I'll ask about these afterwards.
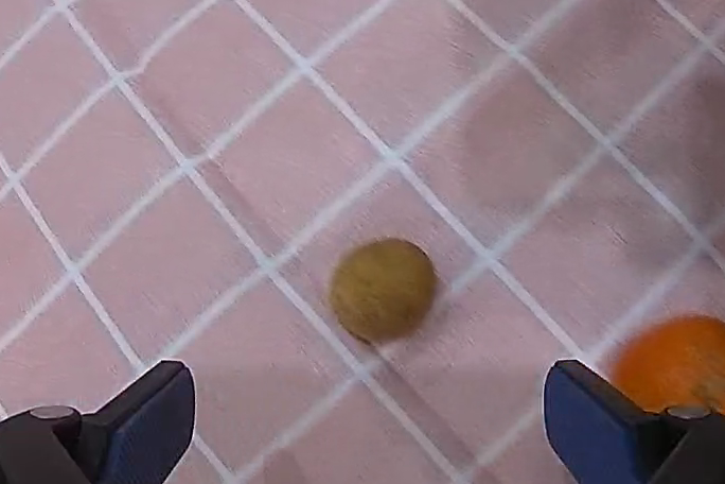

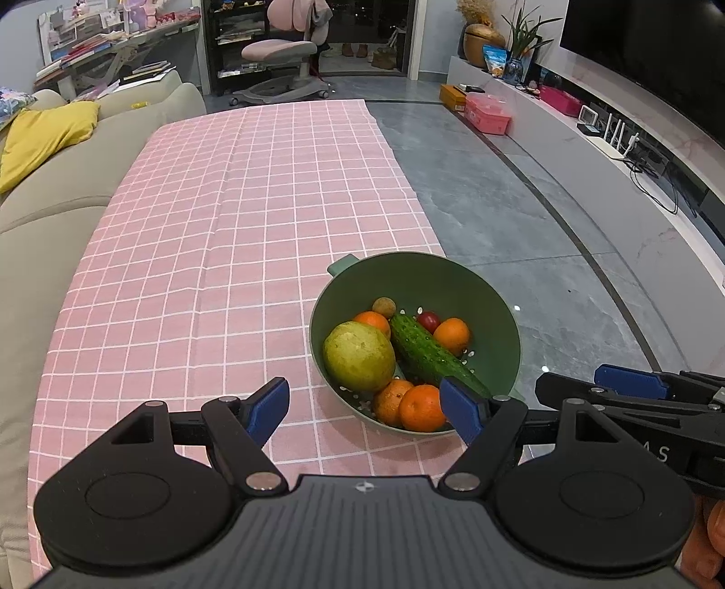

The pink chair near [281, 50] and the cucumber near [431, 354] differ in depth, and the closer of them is the cucumber.
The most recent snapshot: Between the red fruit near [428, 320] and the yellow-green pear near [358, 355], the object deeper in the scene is the red fruit.
